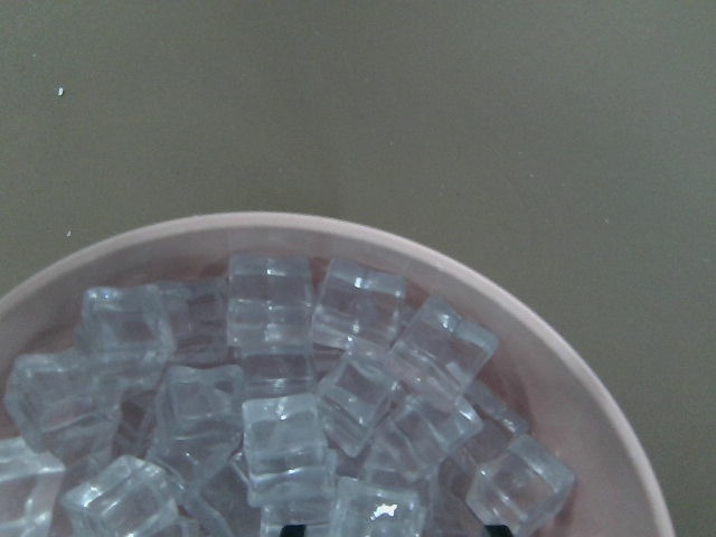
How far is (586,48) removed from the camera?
21.8cm

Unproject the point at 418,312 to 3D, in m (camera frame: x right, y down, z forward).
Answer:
(0.017, 0.012, 0.151)

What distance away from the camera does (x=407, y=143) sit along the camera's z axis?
0.219m

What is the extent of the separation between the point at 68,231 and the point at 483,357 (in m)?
0.179

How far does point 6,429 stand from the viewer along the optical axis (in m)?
0.147

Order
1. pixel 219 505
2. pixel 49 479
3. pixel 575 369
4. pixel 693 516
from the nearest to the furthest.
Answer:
1. pixel 575 369
2. pixel 49 479
3. pixel 219 505
4. pixel 693 516

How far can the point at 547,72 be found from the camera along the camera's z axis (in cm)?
21.8

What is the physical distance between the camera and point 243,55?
22.0 centimetres

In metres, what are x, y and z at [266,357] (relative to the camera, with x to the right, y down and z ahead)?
(-0.028, 0.026, 0.158)

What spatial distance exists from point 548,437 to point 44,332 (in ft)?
0.485

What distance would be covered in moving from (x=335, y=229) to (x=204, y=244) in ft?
0.115

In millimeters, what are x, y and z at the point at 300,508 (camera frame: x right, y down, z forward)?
(-17, 68, 149)

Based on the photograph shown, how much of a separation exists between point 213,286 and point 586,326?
152 mm

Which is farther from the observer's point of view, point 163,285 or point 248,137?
point 248,137

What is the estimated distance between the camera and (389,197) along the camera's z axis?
0.219m

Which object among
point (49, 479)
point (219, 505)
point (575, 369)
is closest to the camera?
point (575, 369)

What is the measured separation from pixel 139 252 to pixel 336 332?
59mm

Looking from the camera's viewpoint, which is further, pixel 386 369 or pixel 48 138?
pixel 48 138

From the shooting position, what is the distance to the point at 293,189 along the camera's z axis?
219mm

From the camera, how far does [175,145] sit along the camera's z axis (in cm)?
22.0

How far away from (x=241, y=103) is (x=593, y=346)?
0.590ft

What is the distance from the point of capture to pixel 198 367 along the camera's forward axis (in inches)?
6.37

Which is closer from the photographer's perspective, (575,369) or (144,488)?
(575,369)
